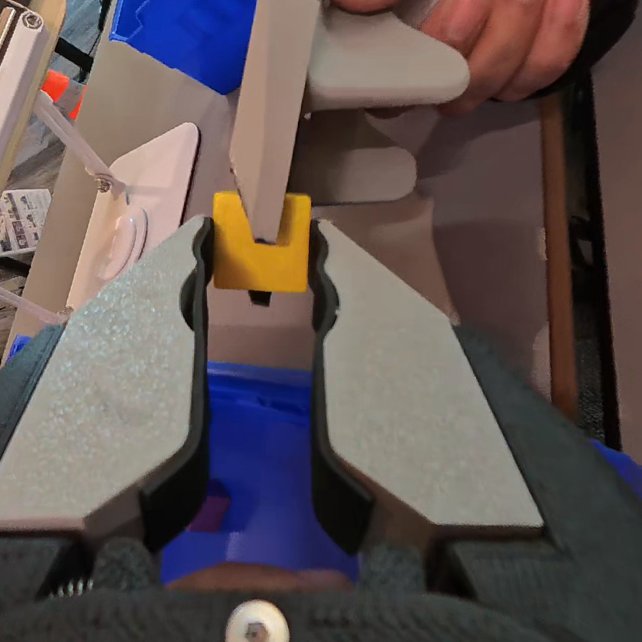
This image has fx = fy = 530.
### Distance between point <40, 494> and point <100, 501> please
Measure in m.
0.008

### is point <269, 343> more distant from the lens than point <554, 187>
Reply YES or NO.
YES

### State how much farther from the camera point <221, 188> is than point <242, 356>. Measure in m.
0.063

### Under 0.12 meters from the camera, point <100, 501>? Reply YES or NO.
YES

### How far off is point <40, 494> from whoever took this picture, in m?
0.065

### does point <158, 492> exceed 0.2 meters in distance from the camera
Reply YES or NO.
NO

